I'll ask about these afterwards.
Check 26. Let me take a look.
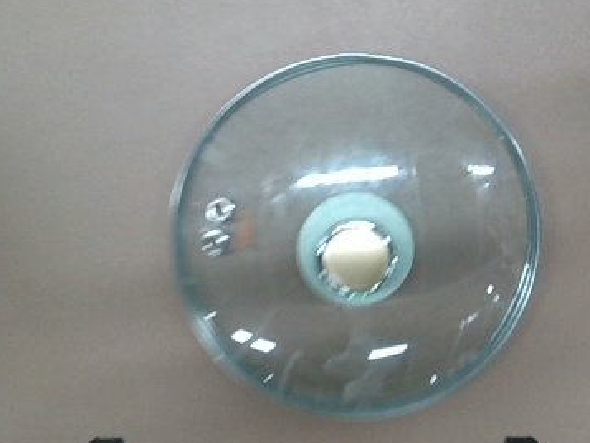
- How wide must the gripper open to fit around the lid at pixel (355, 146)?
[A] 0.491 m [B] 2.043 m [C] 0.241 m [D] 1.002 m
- [C] 0.241 m
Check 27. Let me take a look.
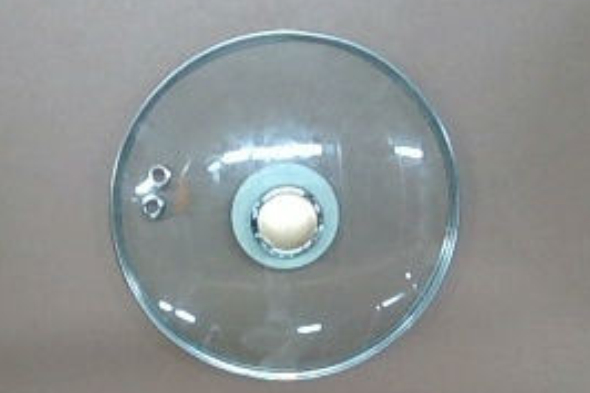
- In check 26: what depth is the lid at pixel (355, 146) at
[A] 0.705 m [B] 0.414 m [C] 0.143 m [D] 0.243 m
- [B] 0.414 m
